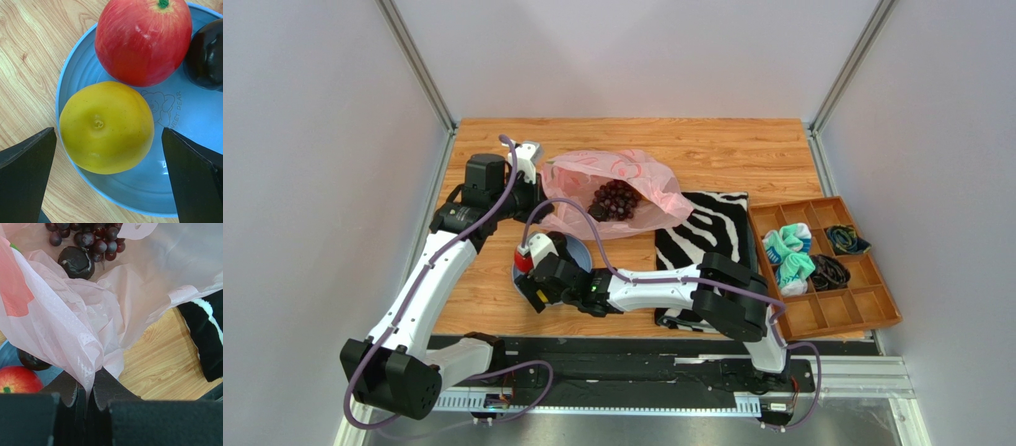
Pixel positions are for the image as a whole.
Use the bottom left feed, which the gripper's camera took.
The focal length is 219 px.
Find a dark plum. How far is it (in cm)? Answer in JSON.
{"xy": [75, 262], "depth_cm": 31.9}
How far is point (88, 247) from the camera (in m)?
0.334
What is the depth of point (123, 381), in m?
0.383
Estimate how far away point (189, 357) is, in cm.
41.9
